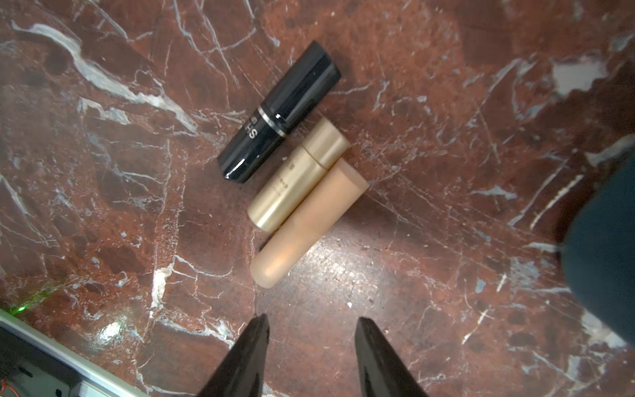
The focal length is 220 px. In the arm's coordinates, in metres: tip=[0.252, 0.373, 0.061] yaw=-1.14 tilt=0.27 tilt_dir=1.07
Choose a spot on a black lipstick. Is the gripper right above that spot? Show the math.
Black lipstick: at (280, 111)
Going straight down, the gripper lands at: (324, 263)
Offset right in the image ≈ -0.021 m
Offset up in the image ≈ 0.083 m
Image right, in the arm's axes = (cos(yaw), sin(yaw)) = (cos(-1.14), sin(-1.14)) = (0.418, -0.909)
Image up, in the arm's axes = (-sin(yaw), cos(yaw)) = (0.909, 0.418)
Move = offset right · image right + offset up · image up = -0.021 · (0.418, -0.909) + 0.083 · (0.909, 0.418) = (0.067, 0.054) m
New position = tip + move = (0.252, 0.373) + (0.067, 0.054) = (0.319, 0.427) m
Distance to move = √(0.067² + 0.054²) = 0.086 m
Lined up (within 0.02 m)? 0.086 ≥ 0.02, so no
